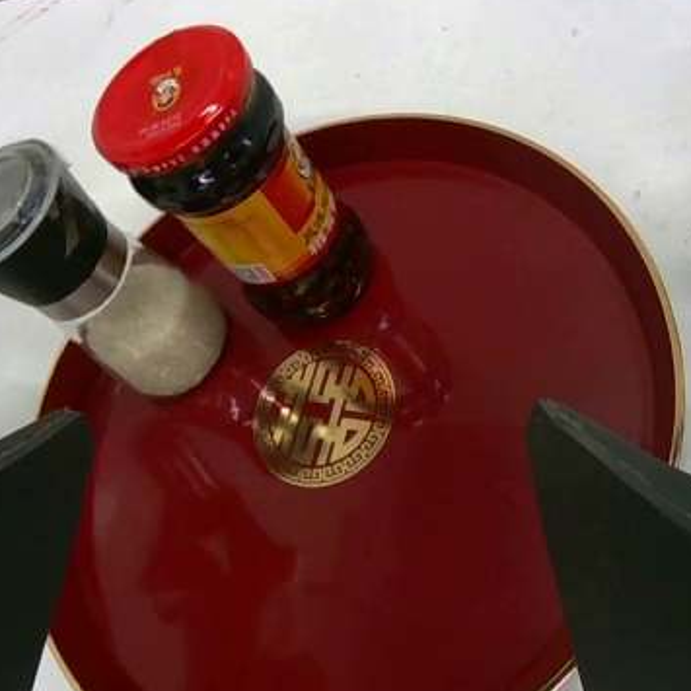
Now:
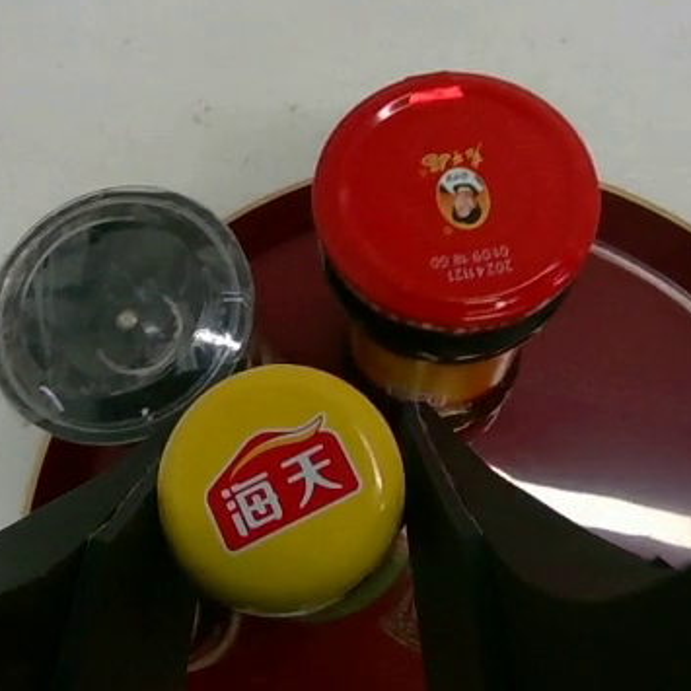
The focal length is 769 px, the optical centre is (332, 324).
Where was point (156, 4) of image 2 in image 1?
hidden
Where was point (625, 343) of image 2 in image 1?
[469, 235]
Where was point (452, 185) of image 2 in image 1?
[162, 89]
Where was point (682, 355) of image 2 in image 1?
[515, 235]
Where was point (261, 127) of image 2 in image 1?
hidden
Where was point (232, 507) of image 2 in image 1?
moved
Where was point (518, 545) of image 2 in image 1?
on the gripper
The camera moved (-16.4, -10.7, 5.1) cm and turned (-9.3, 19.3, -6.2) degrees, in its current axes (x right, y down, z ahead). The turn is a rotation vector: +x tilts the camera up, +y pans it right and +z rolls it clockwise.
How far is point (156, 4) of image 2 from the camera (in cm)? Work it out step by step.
Match in image 1: hidden, so can't triangulate
Estimated depth ≈ 37.6 cm
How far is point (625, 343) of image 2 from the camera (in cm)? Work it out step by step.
Match in image 1: (469, 235)
Lens distortion: small
Corrected for the turn = (469, 235) rotated by (9.3, -19.3, 6.2) degrees = (224, 106)
Parallax in x = 224 - 625 = -401 px
Pixels from centre = 224 - 332 = -108 px
Depth = (focal length × move right - pixels from centre × move ahead) / parallax = (769 × (-16.4) - (-108) × 5.1) / (-401) = (-12611.6 - (-550.8)) / (-401) = -12060.8 / (-401) = 30.1 cm
